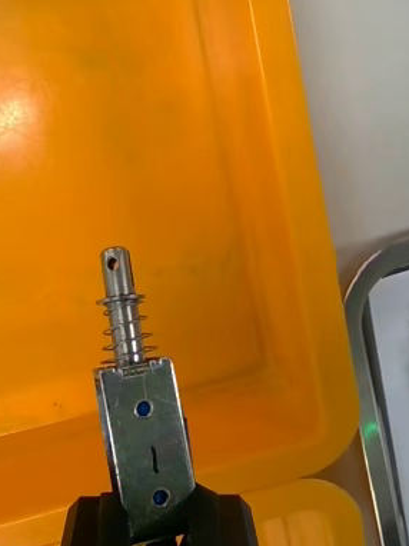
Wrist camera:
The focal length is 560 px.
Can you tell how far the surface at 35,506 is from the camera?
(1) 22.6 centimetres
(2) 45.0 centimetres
1
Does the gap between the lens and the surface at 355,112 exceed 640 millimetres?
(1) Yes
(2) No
2
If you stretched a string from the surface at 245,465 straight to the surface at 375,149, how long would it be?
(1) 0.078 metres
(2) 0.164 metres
2
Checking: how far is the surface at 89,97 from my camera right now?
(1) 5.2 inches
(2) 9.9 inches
2
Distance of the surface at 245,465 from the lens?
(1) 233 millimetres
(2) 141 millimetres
1
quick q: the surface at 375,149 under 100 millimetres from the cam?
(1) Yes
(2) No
2
